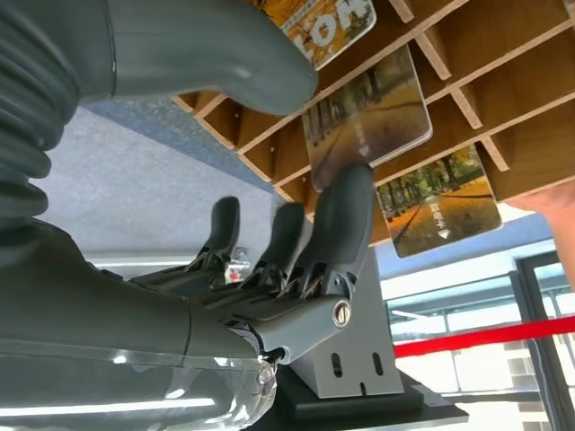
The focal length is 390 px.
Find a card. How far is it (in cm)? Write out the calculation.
Location: (436, 201)
Opposite edges: (385, 219), (489, 185)
Size in pixels = √((489 − 385)² + (219 − 185)²) = 109 px
True size ≈ 4.9 cm
Depth = focal length × true size / size in pixels = 390 × 4.9 / 109 = 17.5 cm
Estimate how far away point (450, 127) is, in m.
0.153
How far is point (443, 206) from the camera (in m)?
0.171
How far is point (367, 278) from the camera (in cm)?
91.3
